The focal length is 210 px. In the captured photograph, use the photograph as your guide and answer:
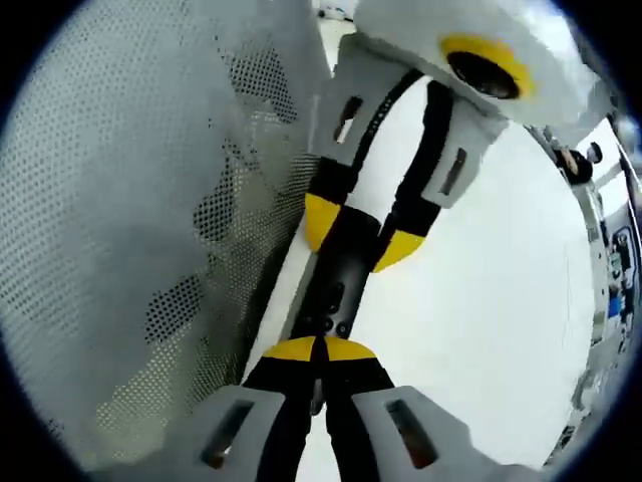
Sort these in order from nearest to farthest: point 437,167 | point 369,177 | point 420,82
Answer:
point 437,167 → point 369,177 → point 420,82

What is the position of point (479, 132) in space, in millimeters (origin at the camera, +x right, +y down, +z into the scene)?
(80, -54, 72)

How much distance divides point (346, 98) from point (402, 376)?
7.47 inches

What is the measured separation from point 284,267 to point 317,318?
0.046 meters

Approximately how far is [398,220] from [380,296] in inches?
2.59

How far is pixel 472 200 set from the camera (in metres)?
0.201

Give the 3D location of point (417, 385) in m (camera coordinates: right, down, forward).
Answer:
(0.083, 0.120, 0.132)

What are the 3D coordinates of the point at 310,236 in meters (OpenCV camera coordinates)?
(-0.006, -0.003, 0.143)

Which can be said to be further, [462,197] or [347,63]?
[462,197]

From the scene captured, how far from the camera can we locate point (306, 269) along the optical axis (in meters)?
0.154

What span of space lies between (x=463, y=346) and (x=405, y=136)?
239 mm

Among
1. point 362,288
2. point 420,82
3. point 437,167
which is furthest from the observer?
point 420,82

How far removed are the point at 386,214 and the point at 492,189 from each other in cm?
19.3

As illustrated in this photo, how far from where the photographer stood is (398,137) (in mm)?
214

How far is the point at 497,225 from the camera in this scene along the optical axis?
0.196 meters

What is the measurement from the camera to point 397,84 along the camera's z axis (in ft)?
0.233

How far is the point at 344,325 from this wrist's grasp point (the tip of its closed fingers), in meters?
0.008

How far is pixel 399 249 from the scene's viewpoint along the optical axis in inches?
5.05

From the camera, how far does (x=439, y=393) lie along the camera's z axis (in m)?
0.129

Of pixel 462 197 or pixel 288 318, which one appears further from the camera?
pixel 462 197

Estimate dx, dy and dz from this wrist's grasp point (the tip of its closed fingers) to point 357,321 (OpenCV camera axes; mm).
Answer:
(17, 4, 19)

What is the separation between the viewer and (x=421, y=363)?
139 mm

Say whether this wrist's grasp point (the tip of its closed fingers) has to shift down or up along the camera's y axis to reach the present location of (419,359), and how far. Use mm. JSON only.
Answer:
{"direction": "down", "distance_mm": 43}

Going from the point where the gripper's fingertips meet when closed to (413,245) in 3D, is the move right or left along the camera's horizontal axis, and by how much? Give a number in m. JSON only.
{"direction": "right", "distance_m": 0.048}

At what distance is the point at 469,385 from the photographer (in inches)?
5.19

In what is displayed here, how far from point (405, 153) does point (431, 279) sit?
13.8cm
